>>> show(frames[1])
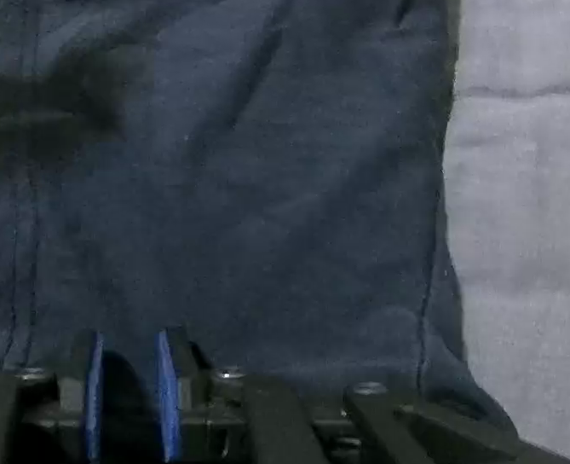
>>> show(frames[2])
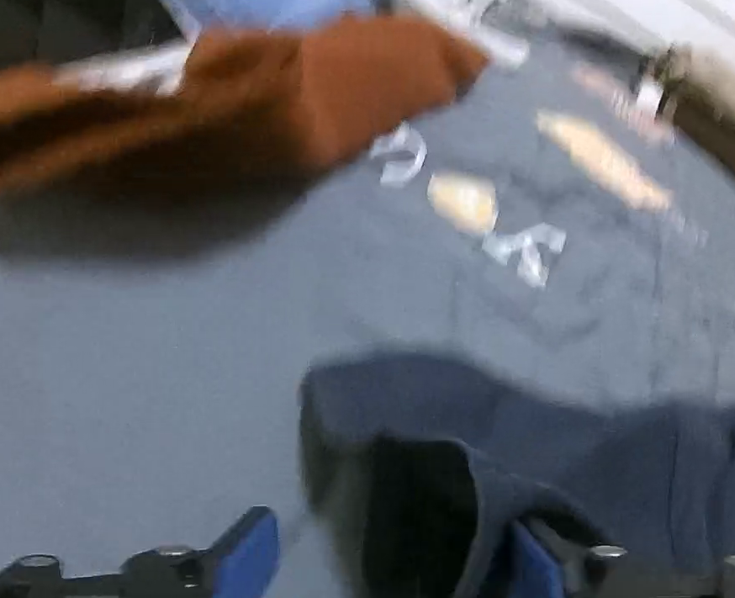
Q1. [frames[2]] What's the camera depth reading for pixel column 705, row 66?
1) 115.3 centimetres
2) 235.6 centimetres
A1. 1

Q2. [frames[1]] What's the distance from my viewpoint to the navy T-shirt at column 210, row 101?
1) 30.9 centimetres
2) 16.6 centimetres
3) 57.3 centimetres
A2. 2

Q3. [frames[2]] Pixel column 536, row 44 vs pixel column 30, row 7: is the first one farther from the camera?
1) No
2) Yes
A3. 2

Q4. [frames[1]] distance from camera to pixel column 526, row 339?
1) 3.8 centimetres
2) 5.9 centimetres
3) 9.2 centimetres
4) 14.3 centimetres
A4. 4

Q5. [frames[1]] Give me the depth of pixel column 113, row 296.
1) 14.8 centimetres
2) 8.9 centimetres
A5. 1

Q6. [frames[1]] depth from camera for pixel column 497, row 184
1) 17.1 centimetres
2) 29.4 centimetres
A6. 1

